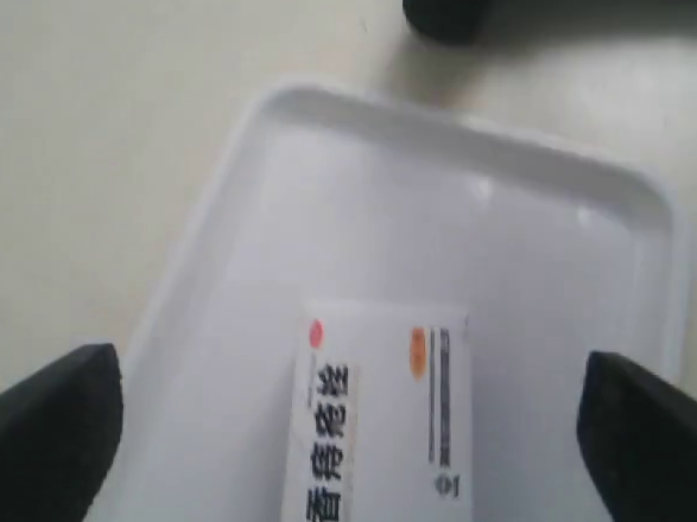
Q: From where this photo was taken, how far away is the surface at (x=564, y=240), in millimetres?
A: 236 millimetres
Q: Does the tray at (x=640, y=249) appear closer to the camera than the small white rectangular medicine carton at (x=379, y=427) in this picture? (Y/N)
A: N
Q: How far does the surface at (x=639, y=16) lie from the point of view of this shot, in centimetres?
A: 27.6 centimetres
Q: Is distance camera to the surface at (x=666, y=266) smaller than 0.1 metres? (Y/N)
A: N
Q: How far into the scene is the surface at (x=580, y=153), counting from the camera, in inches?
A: 9.6 inches
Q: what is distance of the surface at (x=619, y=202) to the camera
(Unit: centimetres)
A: 23.9 centimetres
